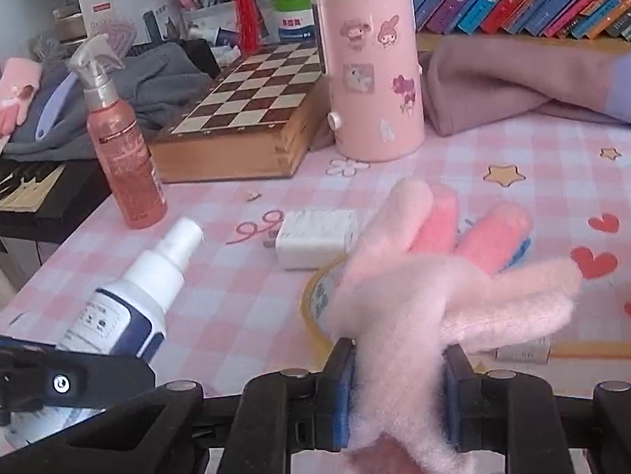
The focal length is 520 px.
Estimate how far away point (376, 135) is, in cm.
46.1
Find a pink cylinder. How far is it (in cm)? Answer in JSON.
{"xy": [363, 13], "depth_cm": 39.7}
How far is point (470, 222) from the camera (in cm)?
39.5
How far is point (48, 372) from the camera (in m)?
0.113
